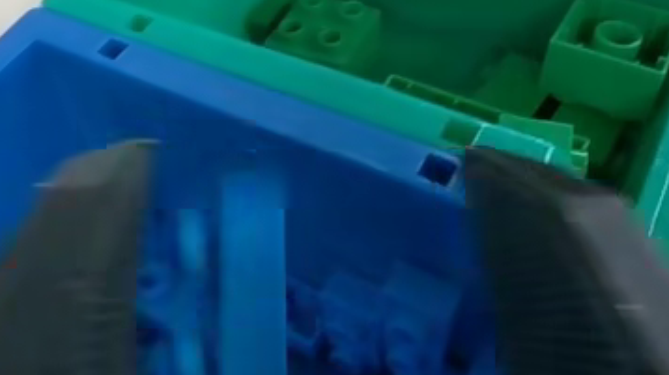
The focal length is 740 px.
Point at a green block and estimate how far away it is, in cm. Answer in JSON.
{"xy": [612, 53], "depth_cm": 20.7}
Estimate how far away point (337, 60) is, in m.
0.234
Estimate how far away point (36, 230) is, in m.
0.076
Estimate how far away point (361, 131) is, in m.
0.159
